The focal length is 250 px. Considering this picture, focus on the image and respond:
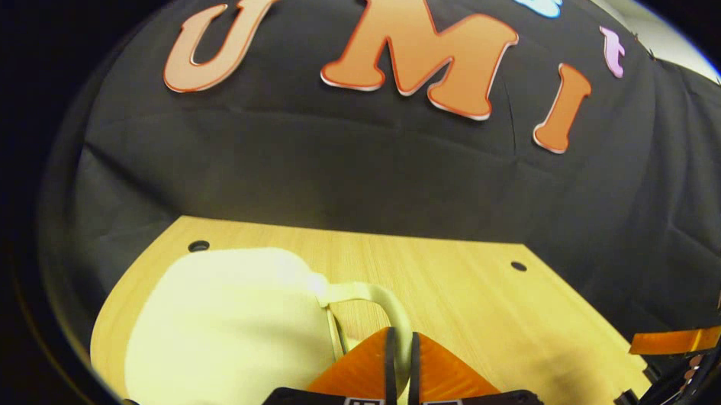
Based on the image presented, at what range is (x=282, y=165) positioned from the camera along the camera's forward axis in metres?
0.558

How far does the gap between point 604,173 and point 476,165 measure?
60.7 cm

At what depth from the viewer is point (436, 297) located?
0.459m

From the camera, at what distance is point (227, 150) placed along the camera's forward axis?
521mm

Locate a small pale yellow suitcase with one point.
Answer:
[222,345]

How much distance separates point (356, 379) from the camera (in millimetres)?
78

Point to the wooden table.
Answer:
[497, 306]

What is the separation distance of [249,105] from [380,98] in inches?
11.43

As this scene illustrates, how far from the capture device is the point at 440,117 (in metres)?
0.498

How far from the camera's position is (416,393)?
0.064 m

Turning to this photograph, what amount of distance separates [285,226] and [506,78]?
703 mm

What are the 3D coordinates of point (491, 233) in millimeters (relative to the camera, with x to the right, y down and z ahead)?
(419, 109, 695)

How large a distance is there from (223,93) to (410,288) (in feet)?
2.143

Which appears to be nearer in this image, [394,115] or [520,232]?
[394,115]

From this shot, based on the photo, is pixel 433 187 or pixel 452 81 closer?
pixel 452 81

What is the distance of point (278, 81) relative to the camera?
17.73 inches

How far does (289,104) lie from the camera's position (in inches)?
19.19

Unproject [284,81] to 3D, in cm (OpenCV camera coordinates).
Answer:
(-17.6, -29.8, 45.2)
